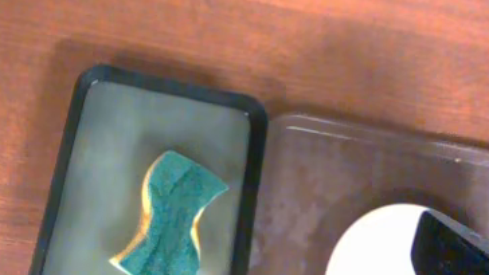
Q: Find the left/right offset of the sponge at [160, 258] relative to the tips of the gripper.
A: left: 36 millimeters
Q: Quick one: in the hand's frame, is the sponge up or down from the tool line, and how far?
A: down: 234 millimeters
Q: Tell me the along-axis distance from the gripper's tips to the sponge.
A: roughly 205 millimeters
